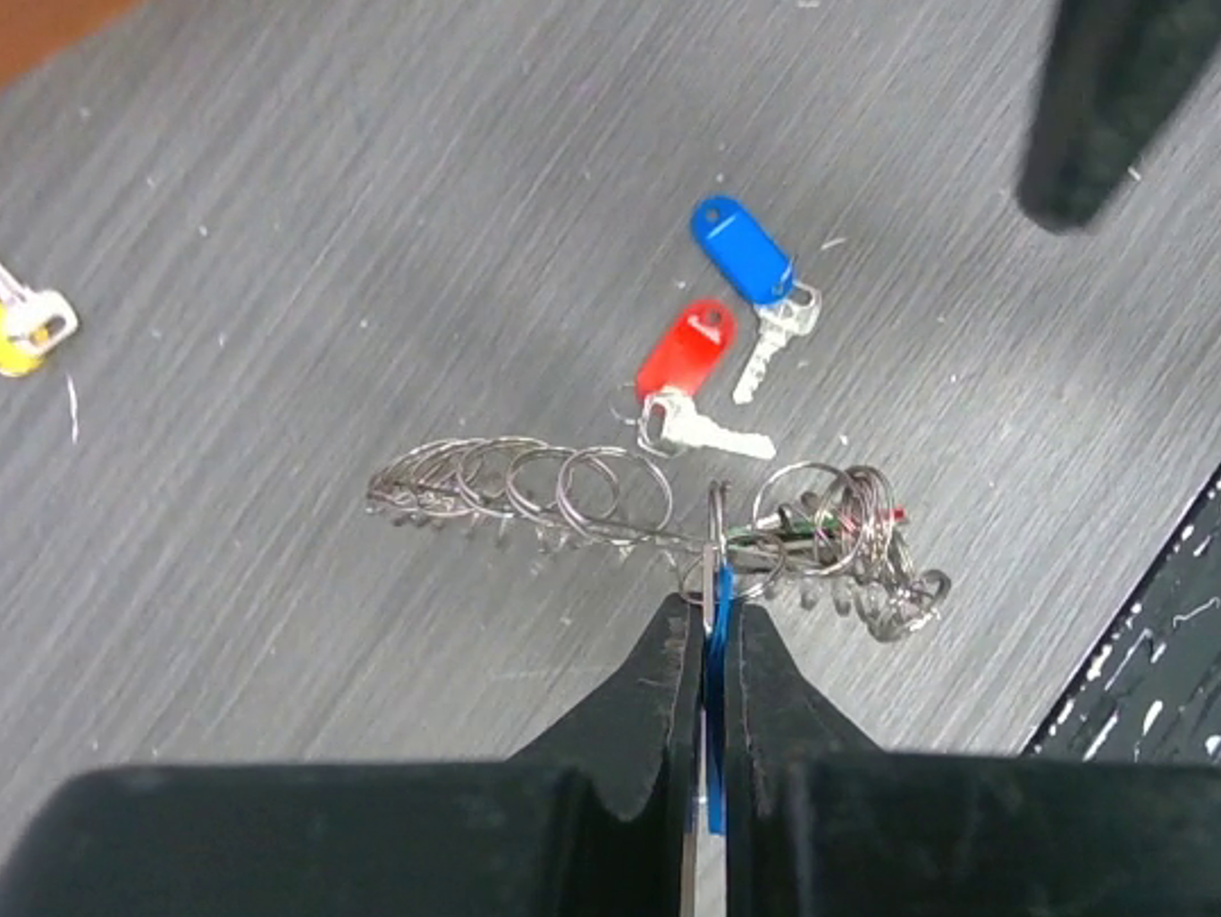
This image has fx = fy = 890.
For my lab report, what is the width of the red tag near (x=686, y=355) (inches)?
That'd be about 0.9 inches.
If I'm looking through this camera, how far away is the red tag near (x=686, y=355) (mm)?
The depth is 341 millimetres.
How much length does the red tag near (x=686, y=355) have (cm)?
Somewhere around 4.0 centimetres.
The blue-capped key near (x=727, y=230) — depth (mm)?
The camera is 342 millimetres from the blue-capped key near (x=727, y=230).
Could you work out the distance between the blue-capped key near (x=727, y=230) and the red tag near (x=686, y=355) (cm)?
Close to 5.1 centimetres.
